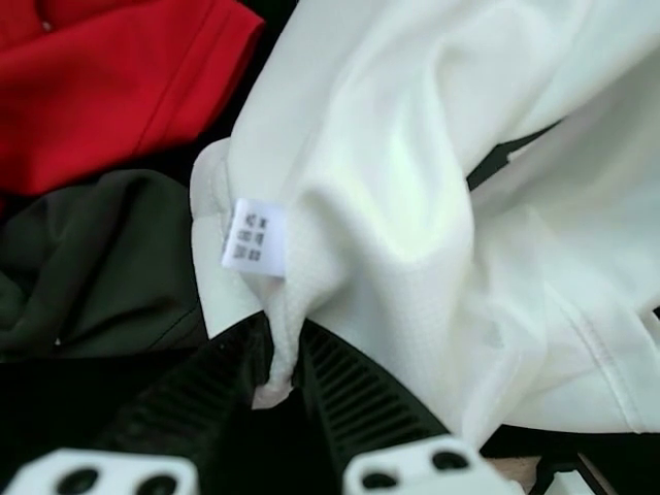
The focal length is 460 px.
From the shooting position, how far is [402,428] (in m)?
0.082

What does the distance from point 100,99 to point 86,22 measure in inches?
1.28

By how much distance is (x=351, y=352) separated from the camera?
10.4cm

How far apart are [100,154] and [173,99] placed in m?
0.045

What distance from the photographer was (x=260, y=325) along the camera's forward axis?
0.377ft

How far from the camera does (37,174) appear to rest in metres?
0.223

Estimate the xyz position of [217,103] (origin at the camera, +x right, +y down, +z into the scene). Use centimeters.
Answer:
(-5.0, -6.2, 20.7)

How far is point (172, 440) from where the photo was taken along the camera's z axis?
0.254 feet

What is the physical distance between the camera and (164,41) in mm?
203

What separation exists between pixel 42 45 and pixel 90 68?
0.84 inches

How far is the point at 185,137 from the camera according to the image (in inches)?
8.39

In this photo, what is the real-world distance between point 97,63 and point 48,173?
0.190 ft

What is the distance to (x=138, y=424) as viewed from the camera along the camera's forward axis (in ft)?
0.263

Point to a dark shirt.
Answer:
(92,258)

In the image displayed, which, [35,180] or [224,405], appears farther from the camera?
[35,180]

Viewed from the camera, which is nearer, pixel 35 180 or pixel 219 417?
pixel 219 417

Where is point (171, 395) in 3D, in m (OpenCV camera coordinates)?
(-0.029, 0.028, 0.088)
